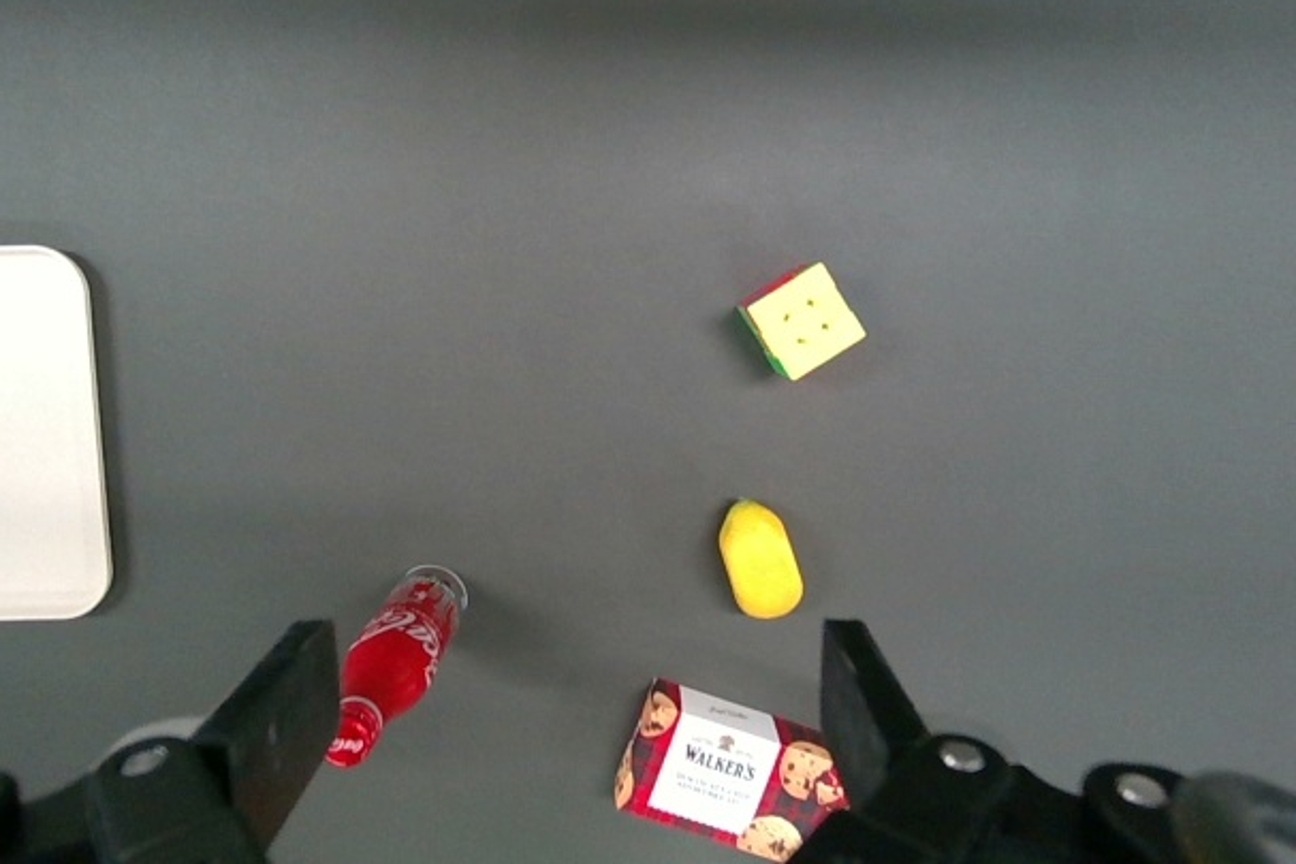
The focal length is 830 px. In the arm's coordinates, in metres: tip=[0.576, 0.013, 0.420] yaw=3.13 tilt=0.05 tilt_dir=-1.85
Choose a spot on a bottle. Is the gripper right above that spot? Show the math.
Bottle: at (391, 660)
Where the gripper would land: (604, 379)
Offset right in the image ≈ -0.125 m
Offset up in the image ≈ -0.149 m
Image right, in the arm's axes = (cos(yaw), sin(yaw)) = (cos(3.13), sin(3.13)) = (-1.000, 0.012)
Image up, in the arm's axes = (-sin(yaw), cos(yaw)) = (-0.012, -1.000)
Move = offset right × image right + offset up × image up = -0.125 × (-1.000, 0.012) + (-0.149) × (-0.012, -1.000) = (0.127, 0.147) m
New position = tip + move = (0.576, 0.013) + (0.127, 0.147) = (0.703, 0.160) m
Length of the move = √(0.127² + 0.147²) = 0.194 m
Lined up (within 0.02 m)? 0.194 ≥ 0.02, so no
